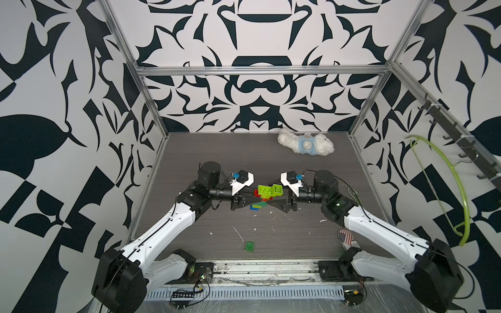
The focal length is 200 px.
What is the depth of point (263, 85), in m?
1.033
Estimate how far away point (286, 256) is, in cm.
79.5
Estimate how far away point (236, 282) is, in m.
0.738
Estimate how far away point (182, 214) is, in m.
0.526
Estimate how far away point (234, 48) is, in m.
0.882
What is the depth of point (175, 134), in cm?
125.1
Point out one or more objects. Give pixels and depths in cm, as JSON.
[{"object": "dark green small square brick", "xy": [249, 246], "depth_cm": 80.2}, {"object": "green plastic hanger", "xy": [412, 142], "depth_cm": 80.0}, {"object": "white plush toy", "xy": [306, 144], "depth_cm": 101.2}, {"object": "american flag item", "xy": [346, 238], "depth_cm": 81.0}]
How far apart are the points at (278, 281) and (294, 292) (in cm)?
6.5
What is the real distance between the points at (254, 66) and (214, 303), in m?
0.987
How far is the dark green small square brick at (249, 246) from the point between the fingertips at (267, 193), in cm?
26.6
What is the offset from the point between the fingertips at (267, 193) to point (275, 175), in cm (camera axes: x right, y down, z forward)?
1.8, -7.2, -7.0
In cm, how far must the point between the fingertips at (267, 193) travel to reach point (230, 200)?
13.4
